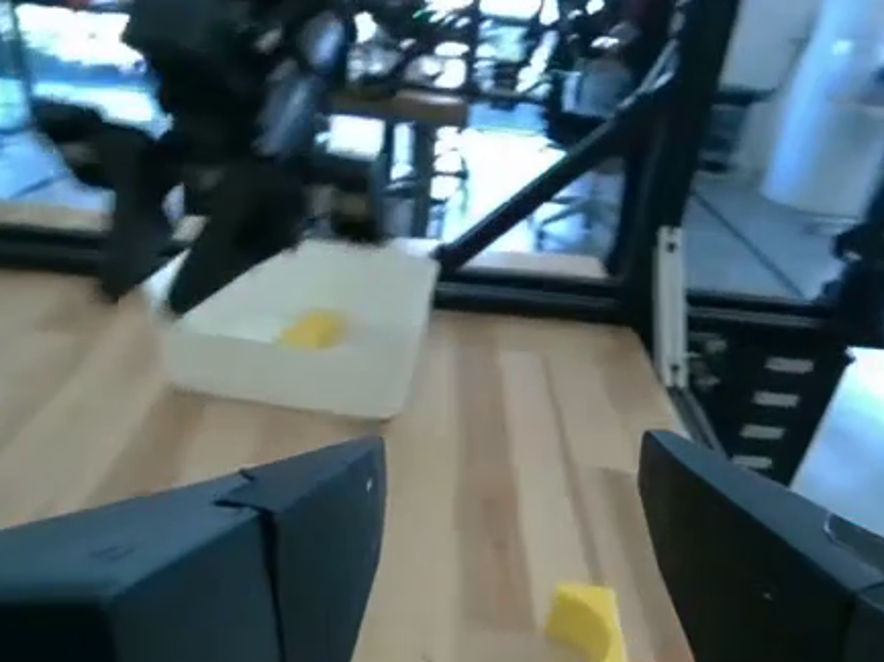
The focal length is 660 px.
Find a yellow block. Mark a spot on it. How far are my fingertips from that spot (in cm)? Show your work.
Where the fingertips would meet: at (513, 462), depth ≈ 11.0 cm
Yellow block: at (315, 332), depth ≈ 56.1 cm
Ahead = object depth − fingertip depth = 56.1 − 11.0 = 45.1 cm
Right of the fingertips ≈ -12.6 cm
Down from the fingertips ≈ -3.2 cm
Total distance = √(ahead² + right² + down²) = √(45.1² + (-12.6)² + (-3.2)²) = 46.9 cm
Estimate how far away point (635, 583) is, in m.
0.38
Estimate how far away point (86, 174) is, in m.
0.34
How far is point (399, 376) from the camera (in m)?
0.47
